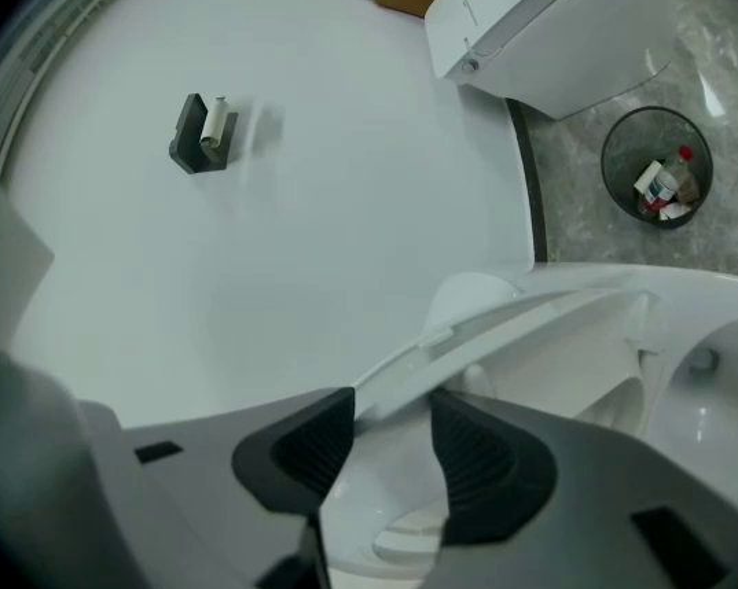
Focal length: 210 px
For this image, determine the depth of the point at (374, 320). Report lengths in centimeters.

49.3

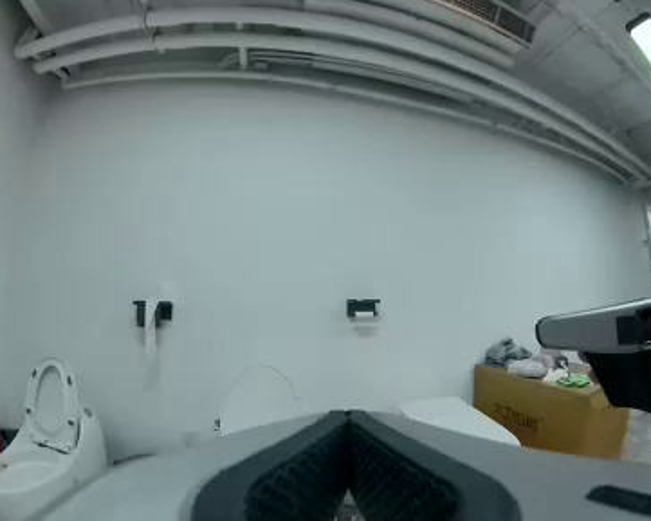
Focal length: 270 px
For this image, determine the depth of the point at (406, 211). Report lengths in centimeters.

171.1

